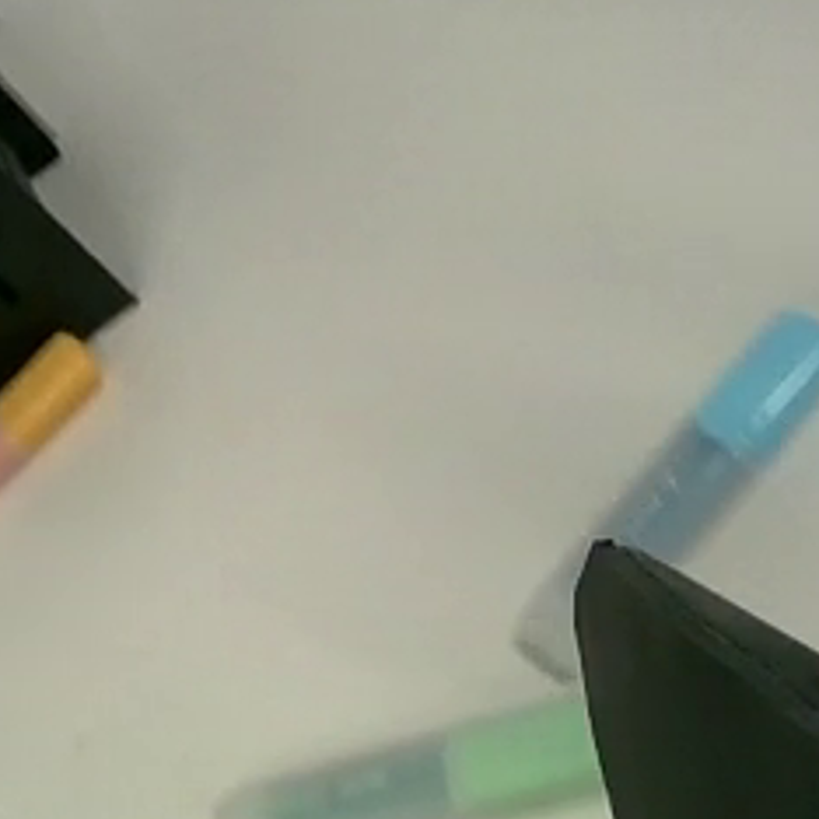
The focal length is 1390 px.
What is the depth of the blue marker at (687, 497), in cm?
36.8
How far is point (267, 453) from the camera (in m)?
0.455
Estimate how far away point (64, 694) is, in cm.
44.8
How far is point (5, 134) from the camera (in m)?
0.558
